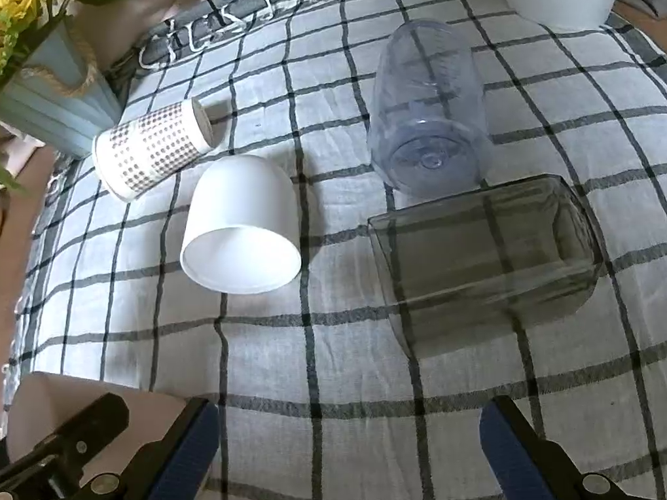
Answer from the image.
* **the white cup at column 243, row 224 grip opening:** 6.0 cm.
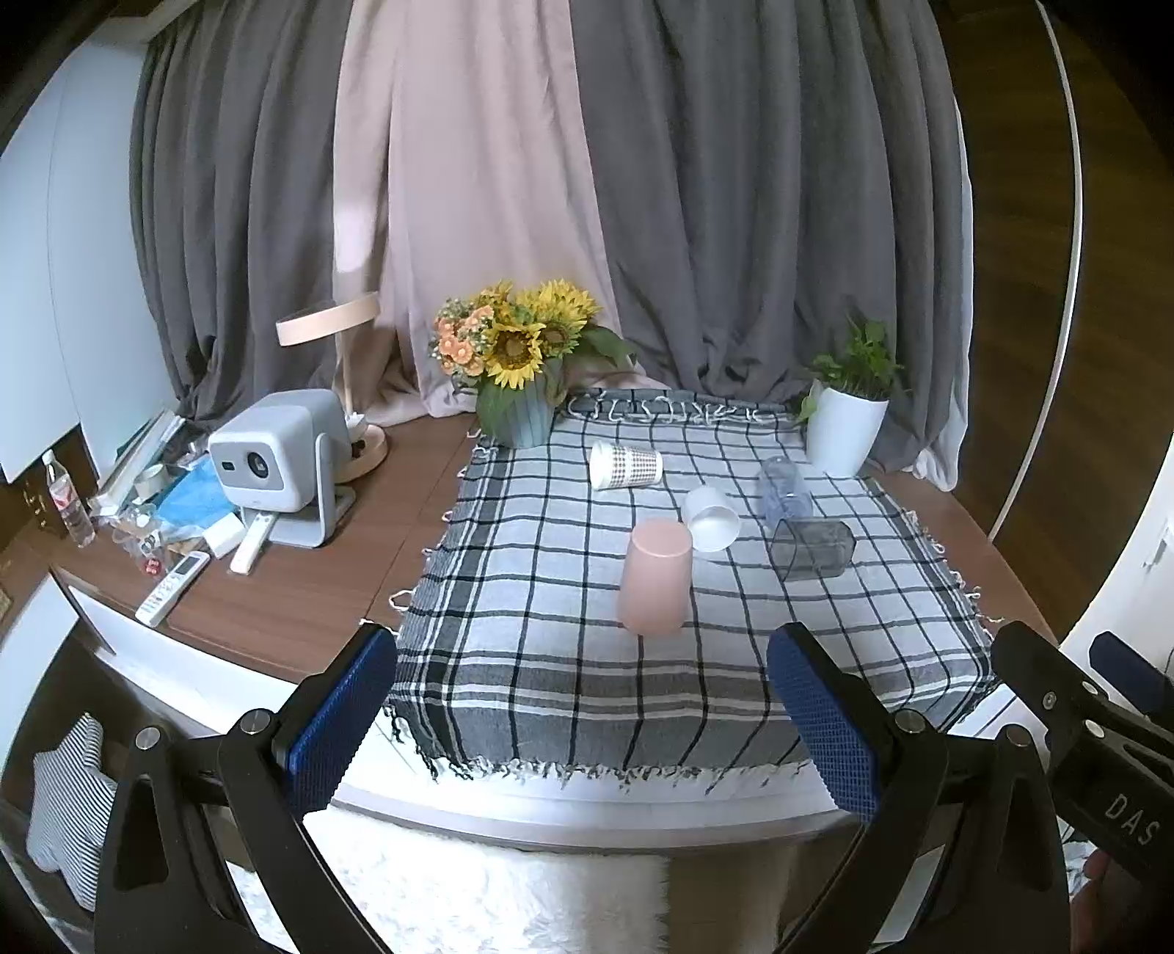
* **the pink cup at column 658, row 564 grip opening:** 6.4 cm.
